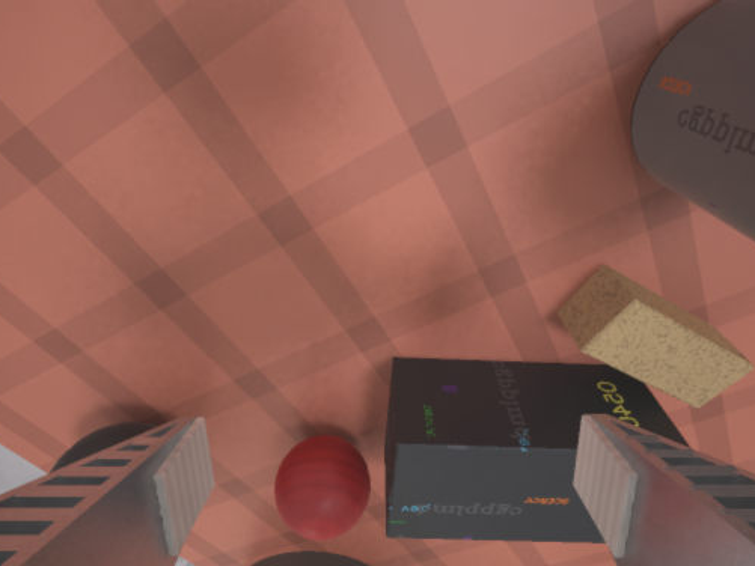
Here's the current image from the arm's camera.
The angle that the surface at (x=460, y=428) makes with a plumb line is 0°.
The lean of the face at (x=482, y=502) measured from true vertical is 90°.
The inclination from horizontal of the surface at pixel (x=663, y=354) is 0°.
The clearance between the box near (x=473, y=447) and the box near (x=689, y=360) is 0.006 meters.
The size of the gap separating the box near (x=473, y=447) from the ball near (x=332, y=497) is 0.007 meters.
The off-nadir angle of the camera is 32°.
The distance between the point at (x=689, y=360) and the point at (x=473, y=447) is 0.081 meters.
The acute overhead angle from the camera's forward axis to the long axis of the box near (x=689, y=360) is 60°.
